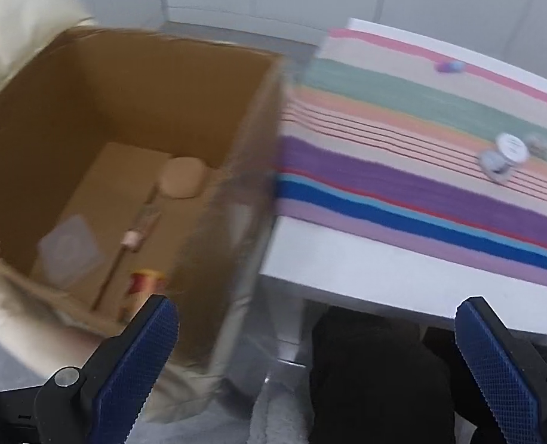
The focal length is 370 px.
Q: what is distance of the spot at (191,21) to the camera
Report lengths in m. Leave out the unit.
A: 1.387
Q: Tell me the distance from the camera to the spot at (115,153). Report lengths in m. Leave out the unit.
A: 0.531
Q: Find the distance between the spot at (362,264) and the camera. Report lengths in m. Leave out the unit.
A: 0.405
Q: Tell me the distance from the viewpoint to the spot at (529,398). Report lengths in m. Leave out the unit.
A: 0.059
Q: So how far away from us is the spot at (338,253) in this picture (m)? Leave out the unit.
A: 0.413
